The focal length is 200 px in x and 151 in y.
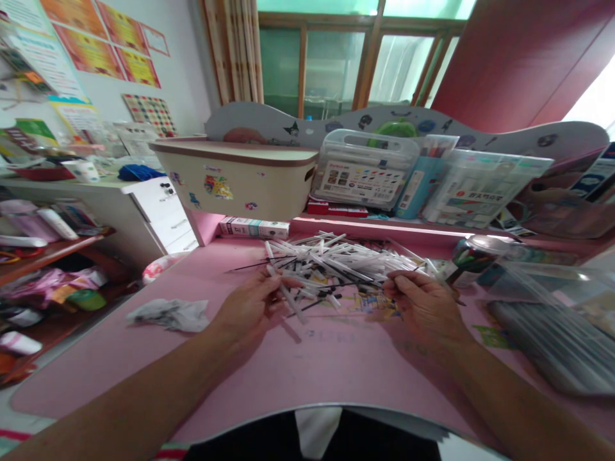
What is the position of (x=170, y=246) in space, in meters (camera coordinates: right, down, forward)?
(-0.691, 0.104, 1.030)

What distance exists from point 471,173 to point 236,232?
525 millimetres

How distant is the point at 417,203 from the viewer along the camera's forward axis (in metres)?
0.366

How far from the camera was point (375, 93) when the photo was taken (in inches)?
107.97

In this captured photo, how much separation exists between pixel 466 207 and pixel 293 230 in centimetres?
38.0

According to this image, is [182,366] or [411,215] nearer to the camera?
[182,366]

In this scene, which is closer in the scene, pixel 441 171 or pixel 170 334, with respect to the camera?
pixel 170 334

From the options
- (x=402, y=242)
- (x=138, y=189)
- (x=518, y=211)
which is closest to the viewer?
(x=518, y=211)

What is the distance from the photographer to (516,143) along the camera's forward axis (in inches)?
13.31

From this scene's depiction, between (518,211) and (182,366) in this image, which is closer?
(182,366)

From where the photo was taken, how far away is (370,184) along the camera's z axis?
354 millimetres

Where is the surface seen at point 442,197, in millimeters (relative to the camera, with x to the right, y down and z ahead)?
(229, -75, 329)

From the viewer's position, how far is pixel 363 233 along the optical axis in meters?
0.536

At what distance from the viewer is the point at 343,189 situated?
366 millimetres

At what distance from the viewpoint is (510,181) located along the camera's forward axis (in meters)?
0.287

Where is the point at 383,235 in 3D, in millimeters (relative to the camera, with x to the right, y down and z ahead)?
(205, 18, 526)

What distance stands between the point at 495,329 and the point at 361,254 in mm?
266

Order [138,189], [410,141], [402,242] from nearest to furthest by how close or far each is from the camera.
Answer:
[410,141] < [402,242] < [138,189]

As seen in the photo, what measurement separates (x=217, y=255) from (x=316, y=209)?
269 millimetres

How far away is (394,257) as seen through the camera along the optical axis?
434mm

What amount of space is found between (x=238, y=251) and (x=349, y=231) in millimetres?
291

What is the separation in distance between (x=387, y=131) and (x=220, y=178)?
307mm

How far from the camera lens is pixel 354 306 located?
0.345 metres
